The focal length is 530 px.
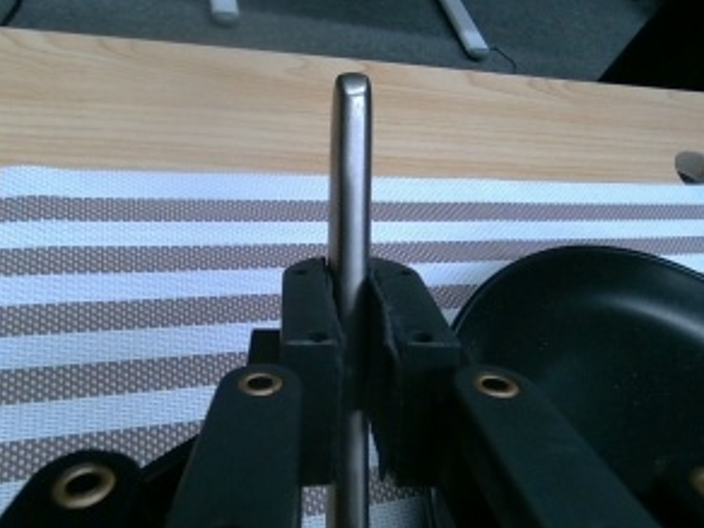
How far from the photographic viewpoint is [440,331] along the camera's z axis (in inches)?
3.26

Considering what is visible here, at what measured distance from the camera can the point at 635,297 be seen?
23.6 centimetres

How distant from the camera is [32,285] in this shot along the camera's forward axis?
16.6 centimetres

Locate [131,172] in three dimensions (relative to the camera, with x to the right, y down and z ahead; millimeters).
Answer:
(-90, -37, 204)

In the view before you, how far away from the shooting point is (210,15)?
4.224 ft

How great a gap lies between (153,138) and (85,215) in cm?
5.0

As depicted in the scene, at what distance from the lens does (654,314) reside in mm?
238

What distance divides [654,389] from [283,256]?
0.521 feet

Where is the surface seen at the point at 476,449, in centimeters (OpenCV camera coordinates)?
(1.5, 2.3, 6.6)

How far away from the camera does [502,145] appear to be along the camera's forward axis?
29.7cm

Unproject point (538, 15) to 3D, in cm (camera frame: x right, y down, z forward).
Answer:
(63.2, -85.1, 187.9)

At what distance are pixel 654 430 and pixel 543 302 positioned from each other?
63 mm

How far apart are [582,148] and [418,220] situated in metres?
0.138

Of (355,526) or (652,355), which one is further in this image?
(652,355)

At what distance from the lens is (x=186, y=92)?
0.239m

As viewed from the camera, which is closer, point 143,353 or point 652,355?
point 143,353

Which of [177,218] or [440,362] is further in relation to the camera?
[177,218]

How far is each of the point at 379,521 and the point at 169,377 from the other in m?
0.082

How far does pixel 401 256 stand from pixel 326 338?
0.152 metres

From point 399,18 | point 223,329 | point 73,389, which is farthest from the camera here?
point 399,18

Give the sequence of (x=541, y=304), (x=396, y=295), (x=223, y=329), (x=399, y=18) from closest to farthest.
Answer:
1. (x=396, y=295)
2. (x=223, y=329)
3. (x=541, y=304)
4. (x=399, y=18)

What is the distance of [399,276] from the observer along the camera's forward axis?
0.332ft

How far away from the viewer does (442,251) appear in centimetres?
23.9
